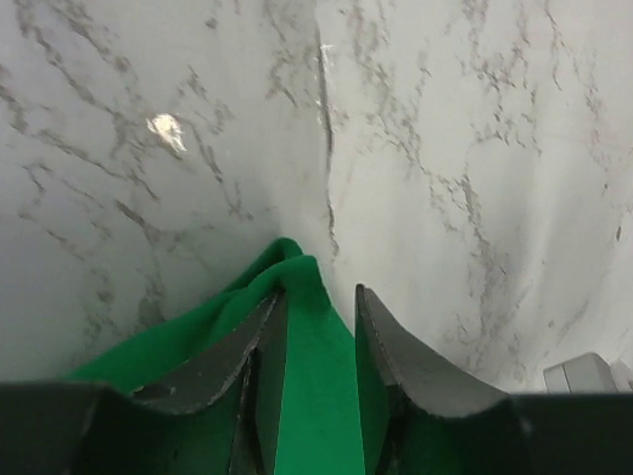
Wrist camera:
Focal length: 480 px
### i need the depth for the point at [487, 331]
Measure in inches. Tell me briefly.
The depth of the point at [487, 331] is 11 inches.

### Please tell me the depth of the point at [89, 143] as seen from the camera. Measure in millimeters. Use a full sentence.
From where the picture was taken, the point at [89, 143] is about 128 millimeters away.

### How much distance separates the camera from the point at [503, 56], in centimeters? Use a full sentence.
The range from the camera to the point at [503, 56] is 20 centimeters.

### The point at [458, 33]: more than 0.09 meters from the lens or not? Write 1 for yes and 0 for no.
1

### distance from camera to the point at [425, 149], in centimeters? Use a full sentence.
The range from the camera to the point at [425, 149] is 20 centimeters.

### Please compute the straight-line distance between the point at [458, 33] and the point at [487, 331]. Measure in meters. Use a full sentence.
A string stretched from the point at [458, 33] to the point at [487, 331] would measure 0.18 meters.

